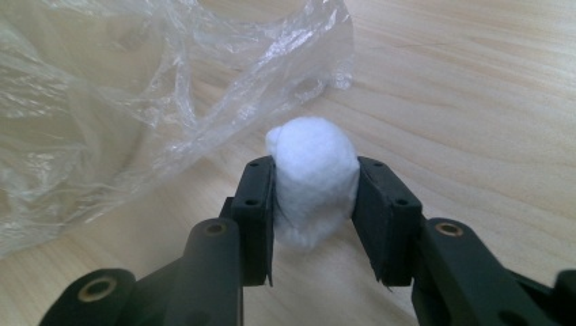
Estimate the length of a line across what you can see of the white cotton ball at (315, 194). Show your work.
Actual size ≈ 4.3 cm
Opposite edges: (309, 116), (320, 239)
Apparent size = √((320 − 309)² + (239 − 116)²) = 123 px
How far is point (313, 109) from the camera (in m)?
0.16
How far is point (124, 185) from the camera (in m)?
0.15
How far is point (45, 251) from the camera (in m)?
0.14
